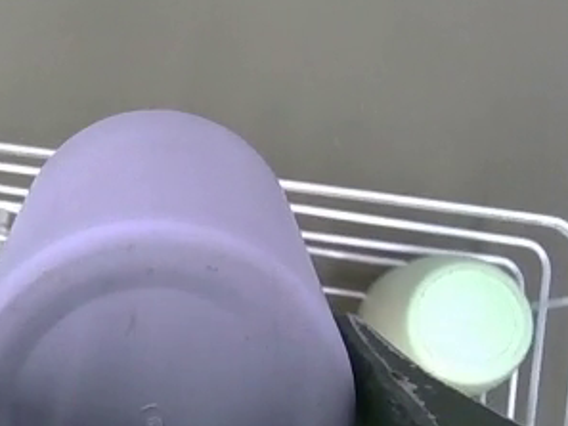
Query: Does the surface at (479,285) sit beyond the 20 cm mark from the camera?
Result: Yep
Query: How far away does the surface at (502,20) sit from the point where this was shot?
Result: About 48.8 cm
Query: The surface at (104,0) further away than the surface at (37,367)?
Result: Yep
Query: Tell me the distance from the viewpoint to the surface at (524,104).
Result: About 47.7 cm
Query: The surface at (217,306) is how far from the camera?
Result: About 10.7 cm
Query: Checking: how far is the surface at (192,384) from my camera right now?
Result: About 10.8 cm
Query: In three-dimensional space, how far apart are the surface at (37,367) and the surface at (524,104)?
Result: About 42.3 cm
